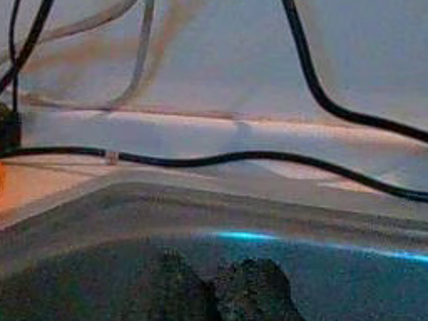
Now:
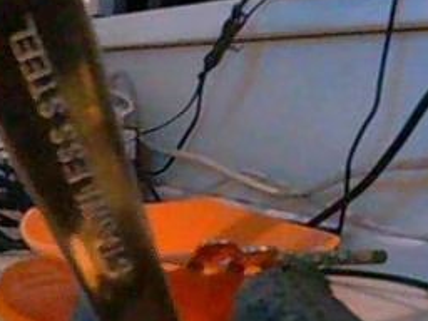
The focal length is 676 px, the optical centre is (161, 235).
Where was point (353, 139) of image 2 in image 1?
[11, 12]
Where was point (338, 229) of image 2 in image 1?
[13, 110]
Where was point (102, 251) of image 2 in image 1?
moved
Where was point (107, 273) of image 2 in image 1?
moved
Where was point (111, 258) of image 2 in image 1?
moved
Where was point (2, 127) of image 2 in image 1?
on the gripper
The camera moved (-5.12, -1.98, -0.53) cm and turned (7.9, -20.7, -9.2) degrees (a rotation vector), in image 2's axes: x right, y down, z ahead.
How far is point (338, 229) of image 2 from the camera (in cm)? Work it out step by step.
Same point in image 1: (13, 110)
Lens distortion: small
Corrected for the turn = (13, 110) rotated by (-7.9, 20.7, 9.2) degrees = (274, 204)
Disparity in x = 274 - 338 = -64 px
Pixels from centre = 274 - 161 = 113 px
Depth = (focal length × move right - pixels from centre × move ahead) / disparity = (676 × (-5.12) - 113 × (-0.53)) / (-64) = (-3461.12 - (-59.89)) / (-64) = -3401.23 / (-64) = 53.1 cm
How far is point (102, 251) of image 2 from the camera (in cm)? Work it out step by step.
Same point in image 1: it moved, so can't triangulate
Estimated depth ≈ 6.7 cm
